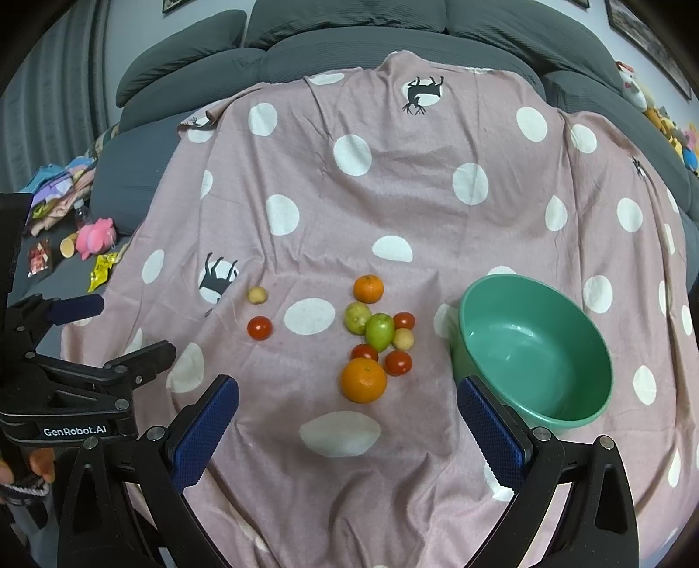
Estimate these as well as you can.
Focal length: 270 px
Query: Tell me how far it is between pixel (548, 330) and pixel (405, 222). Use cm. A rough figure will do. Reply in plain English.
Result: Pixel (548, 330) and pixel (405, 222) are 28 cm apart.
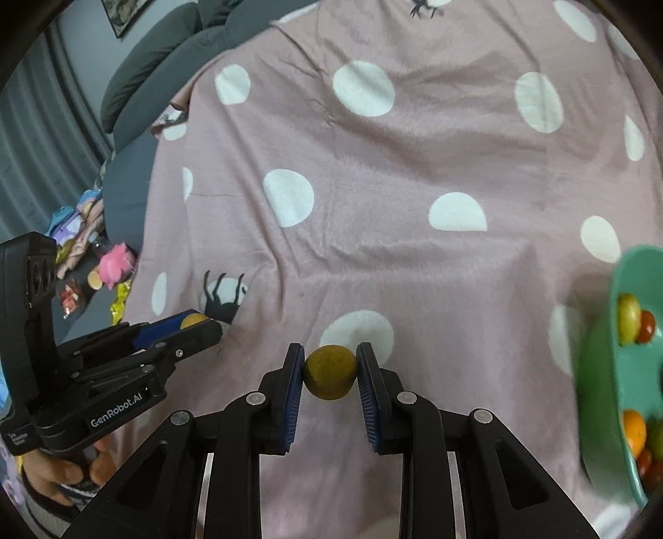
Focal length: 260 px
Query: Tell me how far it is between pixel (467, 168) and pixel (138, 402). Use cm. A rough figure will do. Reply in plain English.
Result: Pixel (467, 168) and pixel (138, 402) are 33 cm apart.
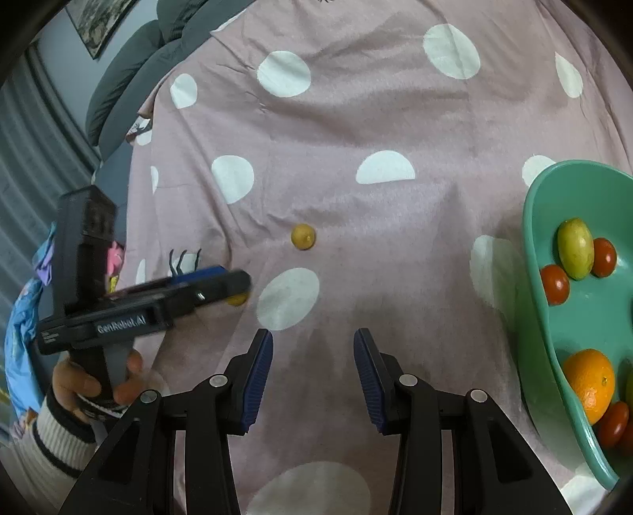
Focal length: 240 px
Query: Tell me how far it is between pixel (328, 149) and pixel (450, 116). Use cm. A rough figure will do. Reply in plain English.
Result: Pixel (328, 149) and pixel (450, 116) are 16 cm apart.
